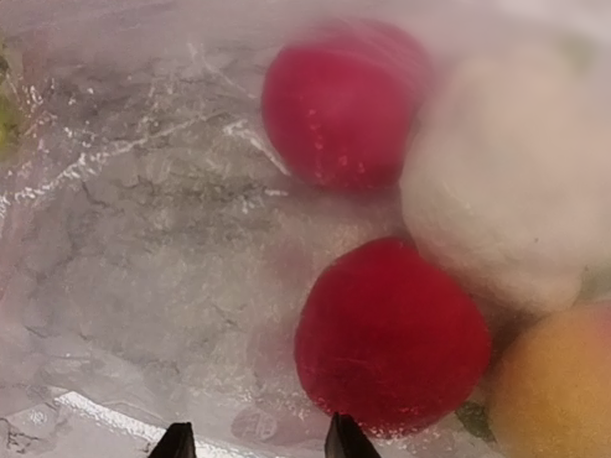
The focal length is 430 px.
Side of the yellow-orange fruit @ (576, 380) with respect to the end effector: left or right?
right

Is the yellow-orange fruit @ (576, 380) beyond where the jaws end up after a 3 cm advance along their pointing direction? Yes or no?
no

